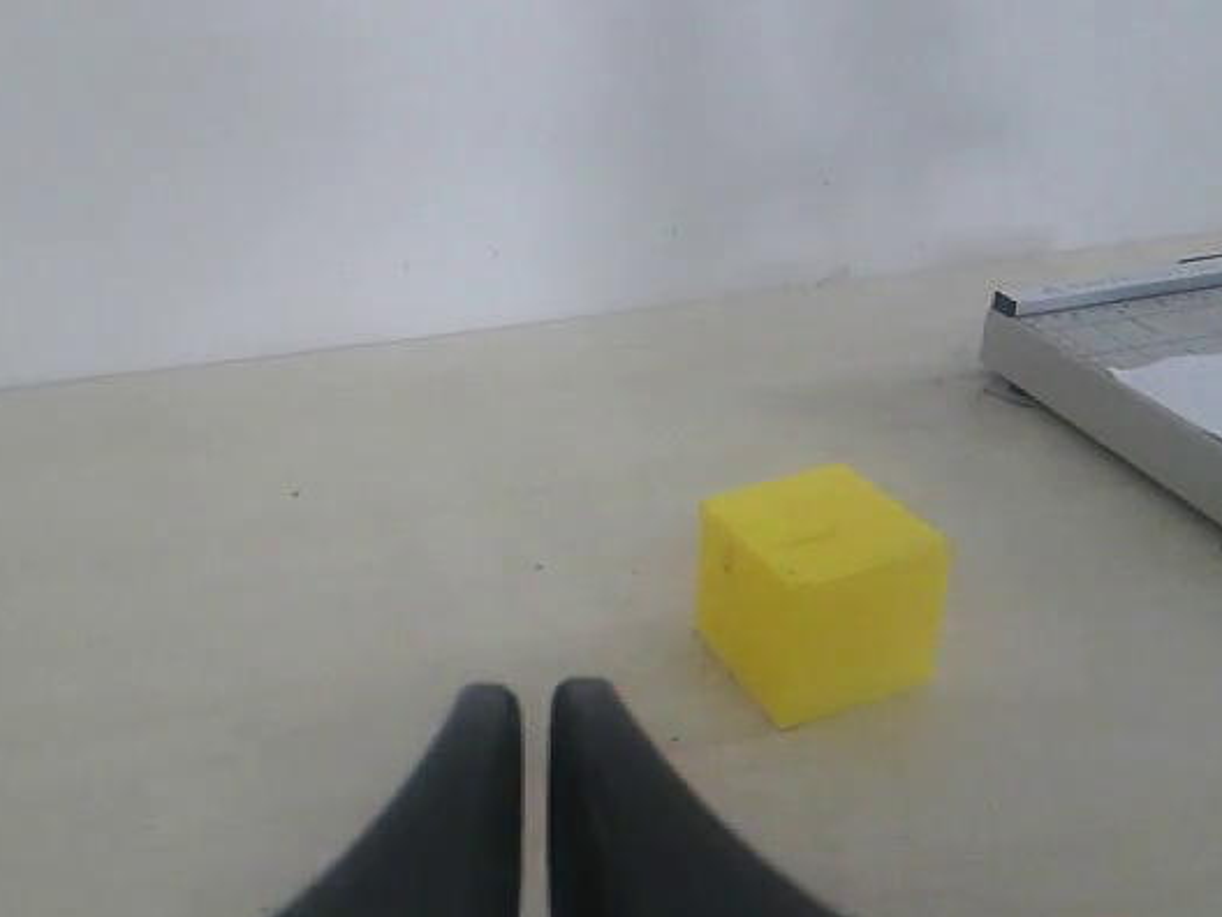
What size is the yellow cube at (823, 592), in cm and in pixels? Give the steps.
Actual span ≈ 9.2 cm
Edges: (696, 625), (948, 560)
Apparent span = √((948 − 696)² + (625 − 560)²) = 260 px
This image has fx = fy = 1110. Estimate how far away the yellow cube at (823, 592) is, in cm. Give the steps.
Depth = focal length × actual span ÷ apparent span = 1110 × 9.2 ÷ 260 = 39.3 cm
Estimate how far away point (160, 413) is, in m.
0.59
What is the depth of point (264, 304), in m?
0.65
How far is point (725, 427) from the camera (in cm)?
56.2
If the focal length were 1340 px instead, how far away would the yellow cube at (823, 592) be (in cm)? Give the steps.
Depth = focal length × actual span ÷ apparent span = 1340 × 9.2 ÷ 260 = 47.4 cm
